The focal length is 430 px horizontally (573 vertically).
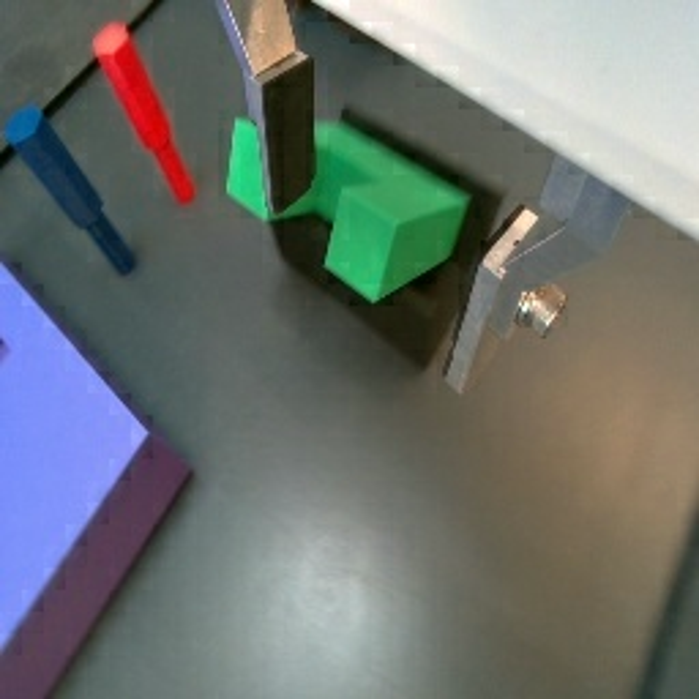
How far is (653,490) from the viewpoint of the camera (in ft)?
0.72

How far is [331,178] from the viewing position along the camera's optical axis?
24.8 centimetres

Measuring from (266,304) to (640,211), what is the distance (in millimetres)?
252

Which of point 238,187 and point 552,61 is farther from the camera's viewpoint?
point 238,187

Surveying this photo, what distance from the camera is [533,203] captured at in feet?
0.95

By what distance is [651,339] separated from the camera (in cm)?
24.8

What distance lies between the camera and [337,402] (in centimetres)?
26.0

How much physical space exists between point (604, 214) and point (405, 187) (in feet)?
0.52

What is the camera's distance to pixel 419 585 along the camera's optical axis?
0.22 metres

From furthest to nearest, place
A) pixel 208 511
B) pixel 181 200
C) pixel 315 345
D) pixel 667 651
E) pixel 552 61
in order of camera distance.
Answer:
pixel 181 200 → pixel 315 345 → pixel 208 511 → pixel 667 651 → pixel 552 61

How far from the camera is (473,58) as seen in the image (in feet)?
0.23

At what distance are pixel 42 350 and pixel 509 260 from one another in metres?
0.25

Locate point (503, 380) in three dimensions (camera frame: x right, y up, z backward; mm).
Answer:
(96, -12, -251)

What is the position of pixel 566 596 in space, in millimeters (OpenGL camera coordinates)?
(111, -90, -209)

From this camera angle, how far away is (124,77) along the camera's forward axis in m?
0.26

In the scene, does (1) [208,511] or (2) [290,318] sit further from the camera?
(2) [290,318]

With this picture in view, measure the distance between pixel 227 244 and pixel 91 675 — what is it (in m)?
0.21

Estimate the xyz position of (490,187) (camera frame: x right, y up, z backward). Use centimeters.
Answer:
(8.9, 7.4, -25.5)

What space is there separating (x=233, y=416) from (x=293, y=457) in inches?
1.76

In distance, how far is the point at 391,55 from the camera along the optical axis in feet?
1.18

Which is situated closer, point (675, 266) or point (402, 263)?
point (402, 263)

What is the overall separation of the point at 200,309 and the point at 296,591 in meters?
0.16

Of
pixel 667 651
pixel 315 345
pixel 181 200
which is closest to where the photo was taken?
pixel 667 651
